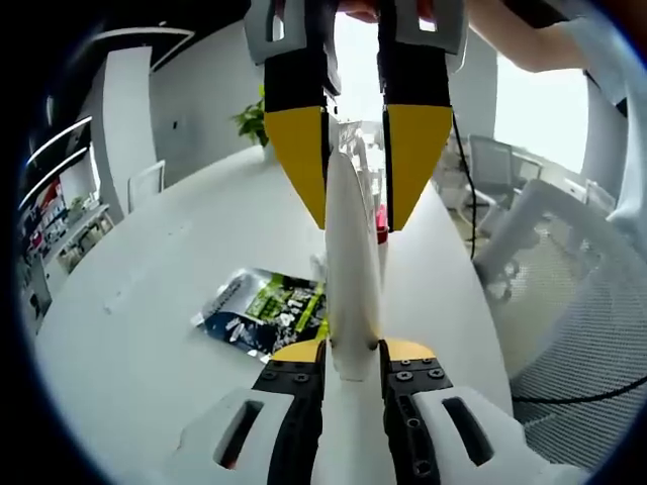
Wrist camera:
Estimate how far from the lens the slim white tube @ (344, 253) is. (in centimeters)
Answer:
Depth: 6.6 centimeters.
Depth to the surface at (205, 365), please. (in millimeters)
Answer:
About 162 millimeters from the camera.
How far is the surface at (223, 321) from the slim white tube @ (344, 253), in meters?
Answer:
Roughly 0.213 meters.
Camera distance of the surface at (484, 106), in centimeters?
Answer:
Approximately 155.9 centimeters.
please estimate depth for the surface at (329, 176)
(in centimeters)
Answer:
Its depth is about 6.2 centimeters.
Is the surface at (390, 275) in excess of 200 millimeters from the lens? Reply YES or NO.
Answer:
YES.
